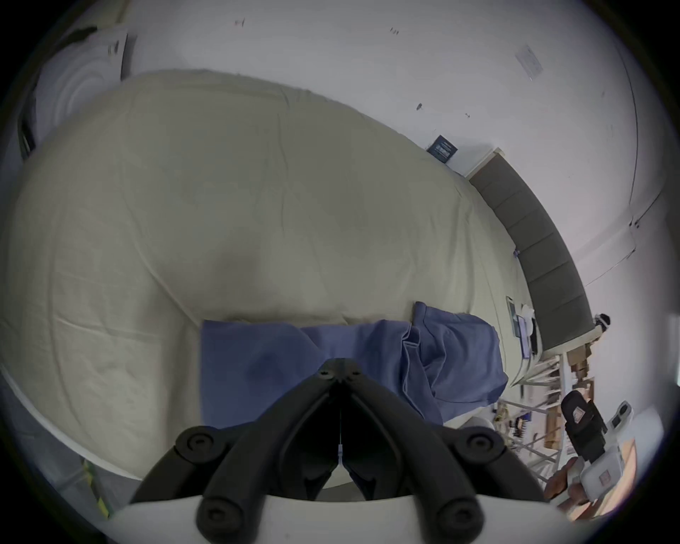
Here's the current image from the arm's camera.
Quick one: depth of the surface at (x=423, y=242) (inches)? 14.5 inches
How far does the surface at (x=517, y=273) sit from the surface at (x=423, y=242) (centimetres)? 69.7 centimetres
